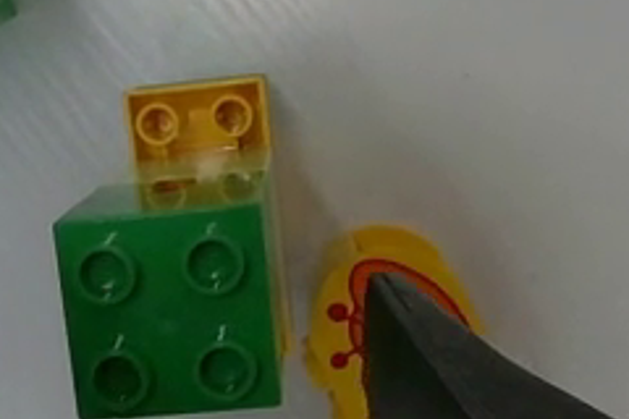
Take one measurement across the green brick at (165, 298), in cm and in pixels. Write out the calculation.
True size ≈ 3.1 cm
Edge pixels: (63, 307), (270, 289)
Size in pixels = √((270 − 63)² + (307 − 289)²) = 208 px
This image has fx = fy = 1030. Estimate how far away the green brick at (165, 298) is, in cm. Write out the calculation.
Depth = focal length × true size / size in pixels = 1030 × 3.1 / 208 = 15.4 cm
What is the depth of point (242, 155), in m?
0.215
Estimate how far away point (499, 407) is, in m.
0.093
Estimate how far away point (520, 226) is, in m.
0.269
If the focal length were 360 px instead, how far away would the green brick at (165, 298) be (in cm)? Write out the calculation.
Depth = focal length × true size / size in pixels = 360 × 3.1 / 208 = 5.4 cm
